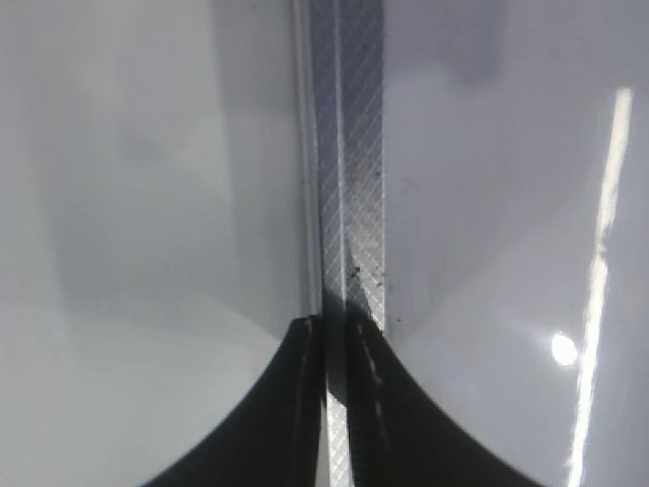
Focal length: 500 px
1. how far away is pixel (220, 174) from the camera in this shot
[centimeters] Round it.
10
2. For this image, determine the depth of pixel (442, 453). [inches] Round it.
3
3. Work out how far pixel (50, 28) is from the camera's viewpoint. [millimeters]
89
